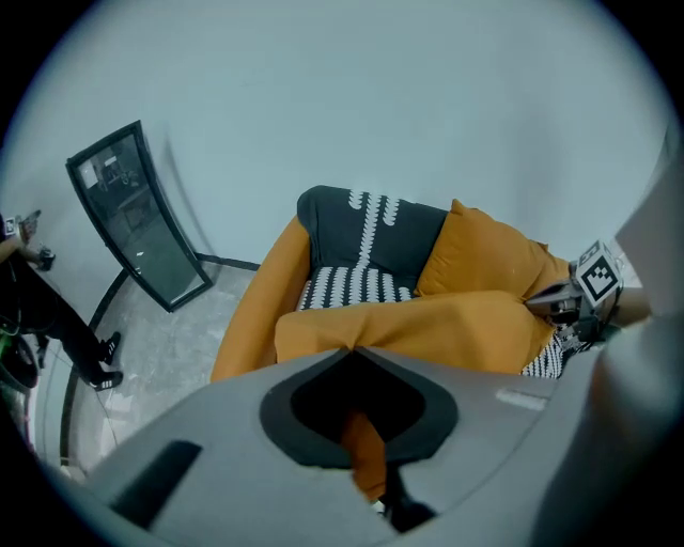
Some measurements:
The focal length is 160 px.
what's the real distance the spot at column 370, row 162 to the spot at column 350, row 296
A rough figure will do.
Answer:
481 mm
Let me check the distance from the spot at column 246, row 222 to the spot at column 356, row 277. A rough figure will do.
Answer:
628 mm
The spot at column 350, row 296 is how far from the camera? A rough figure will do.
Answer:
586 mm
